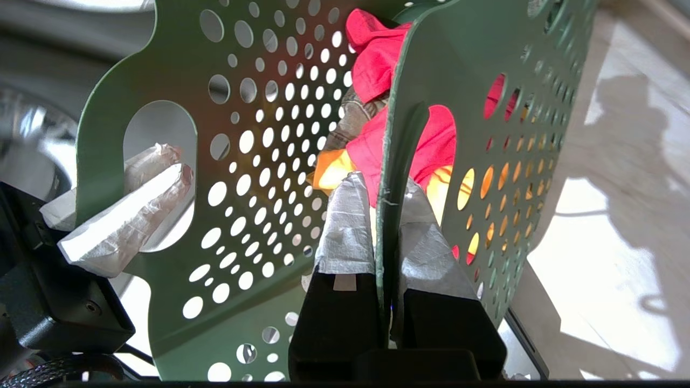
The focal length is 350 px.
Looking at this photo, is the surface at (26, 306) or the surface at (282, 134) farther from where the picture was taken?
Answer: The surface at (282, 134)
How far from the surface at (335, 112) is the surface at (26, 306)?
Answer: Roughly 264 millimeters
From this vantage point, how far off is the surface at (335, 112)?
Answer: Roughly 342 millimeters
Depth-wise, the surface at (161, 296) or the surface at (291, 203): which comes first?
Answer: The surface at (161, 296)
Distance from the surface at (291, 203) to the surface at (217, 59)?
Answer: Roughly 133 millimeters
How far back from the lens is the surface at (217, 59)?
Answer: Roughly 210 millimeters
